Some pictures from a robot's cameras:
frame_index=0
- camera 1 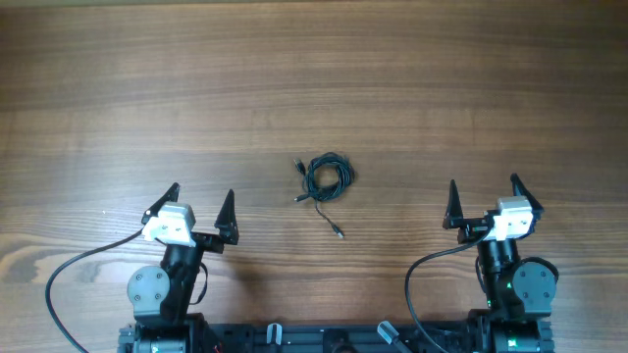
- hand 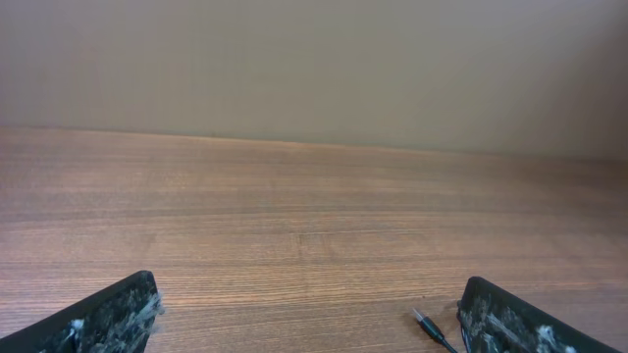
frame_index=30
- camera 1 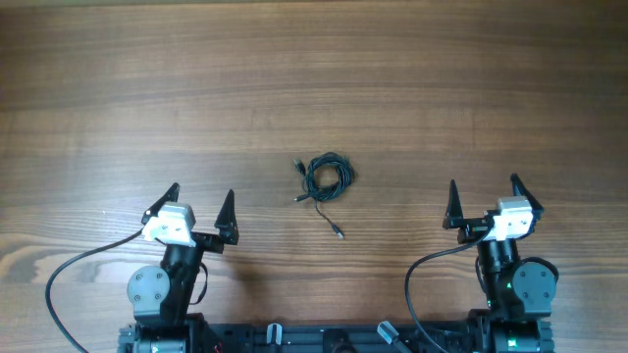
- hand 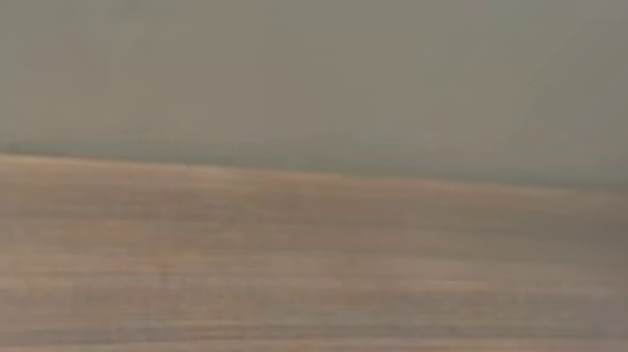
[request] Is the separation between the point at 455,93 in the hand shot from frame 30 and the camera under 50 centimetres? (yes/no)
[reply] no
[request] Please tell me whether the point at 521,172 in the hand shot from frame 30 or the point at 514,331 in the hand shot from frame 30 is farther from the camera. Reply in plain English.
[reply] The point at 521,172 in the hand shot from frame 30 is further away.
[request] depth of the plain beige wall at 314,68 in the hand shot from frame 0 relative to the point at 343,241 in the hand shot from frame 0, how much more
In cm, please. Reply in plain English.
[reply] The gap is 19.3 centimetres.
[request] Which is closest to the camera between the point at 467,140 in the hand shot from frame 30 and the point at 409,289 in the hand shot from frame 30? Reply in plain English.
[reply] The point at 409,289 in the hand shot from frame 30 is closest.
